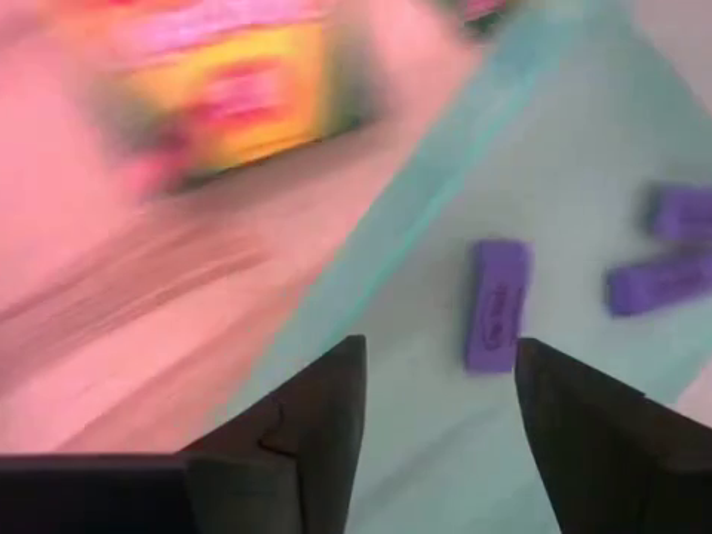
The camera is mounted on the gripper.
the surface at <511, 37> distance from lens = 0.16 metres
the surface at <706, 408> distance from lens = 0.23 metres
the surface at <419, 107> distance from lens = 0.16 metres
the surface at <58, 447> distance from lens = 0.17 metres
